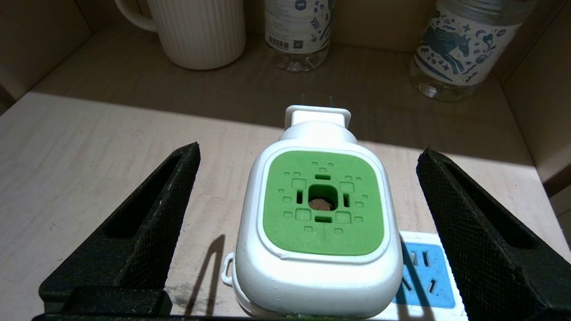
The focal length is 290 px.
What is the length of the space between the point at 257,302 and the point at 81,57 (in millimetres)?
373

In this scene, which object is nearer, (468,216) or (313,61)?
(468,216)

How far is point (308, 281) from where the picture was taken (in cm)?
7.7

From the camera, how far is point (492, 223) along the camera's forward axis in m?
0.09

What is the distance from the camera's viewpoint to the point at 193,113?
0.901 feet

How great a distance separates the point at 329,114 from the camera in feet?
0.41

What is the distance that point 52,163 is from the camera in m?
0.24

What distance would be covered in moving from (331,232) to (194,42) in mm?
271

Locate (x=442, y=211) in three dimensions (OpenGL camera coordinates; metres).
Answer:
(0.053, -0.016, -0.099)

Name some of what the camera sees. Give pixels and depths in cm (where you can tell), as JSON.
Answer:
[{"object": "power strip", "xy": [424, 274], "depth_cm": 15.9}, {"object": "water bottle", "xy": [298, 26]}]

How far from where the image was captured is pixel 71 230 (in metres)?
0.20

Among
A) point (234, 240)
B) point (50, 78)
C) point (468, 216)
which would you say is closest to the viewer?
point (468, 216)

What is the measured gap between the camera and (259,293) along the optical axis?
7.9 centimetres

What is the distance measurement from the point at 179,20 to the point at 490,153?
307mm

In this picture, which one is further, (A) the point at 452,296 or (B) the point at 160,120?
(B) the point at 160,120

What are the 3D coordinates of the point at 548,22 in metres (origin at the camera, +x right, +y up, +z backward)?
(0.230, 0.124, -0.255)

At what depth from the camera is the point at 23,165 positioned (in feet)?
0.77

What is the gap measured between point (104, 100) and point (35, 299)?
18.2cm
